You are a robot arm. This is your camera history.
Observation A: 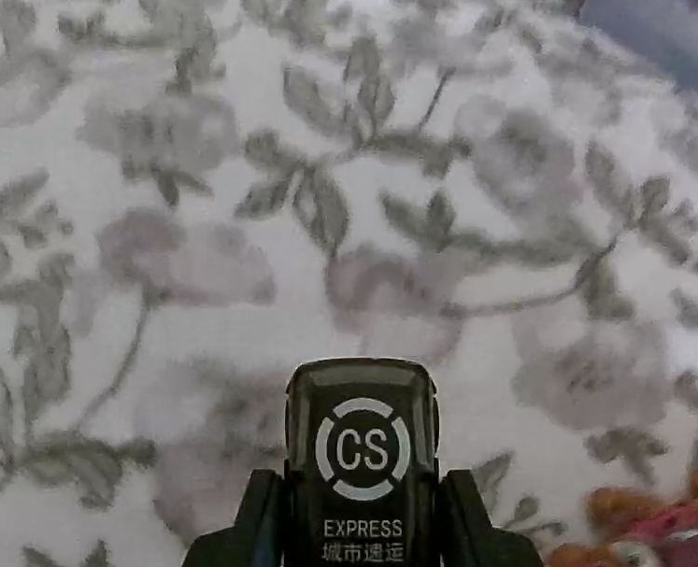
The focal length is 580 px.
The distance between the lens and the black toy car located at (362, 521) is 9.3 cm.
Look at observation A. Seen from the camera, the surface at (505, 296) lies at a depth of 21.8 cm.
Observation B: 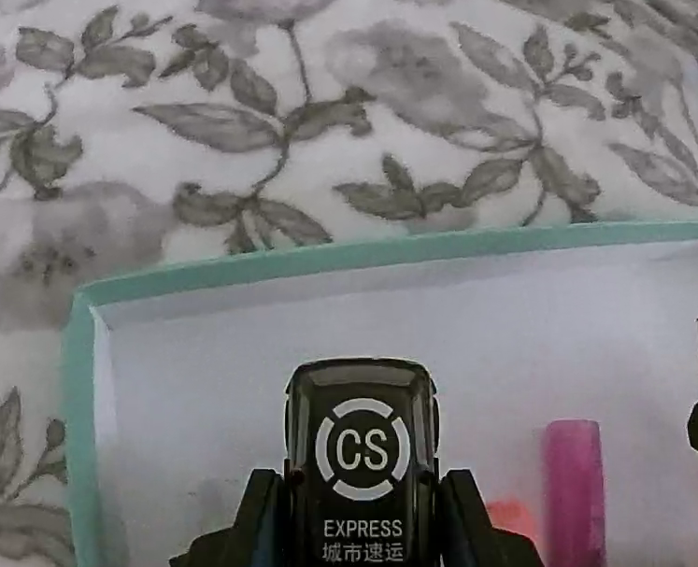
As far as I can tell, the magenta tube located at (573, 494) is 16.7 cm from the camera.
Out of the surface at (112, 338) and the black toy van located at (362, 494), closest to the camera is the black toy van located at (362, 494).
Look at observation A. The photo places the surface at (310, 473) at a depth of 9.7 cm.
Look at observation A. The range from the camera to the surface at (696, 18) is 30.0 cm.
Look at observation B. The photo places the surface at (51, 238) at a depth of 18.8 cm.
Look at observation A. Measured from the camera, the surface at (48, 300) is 18.8 cm away.
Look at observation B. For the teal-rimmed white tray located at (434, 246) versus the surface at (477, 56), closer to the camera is the teal-rimmed white tray located at (434, 246).
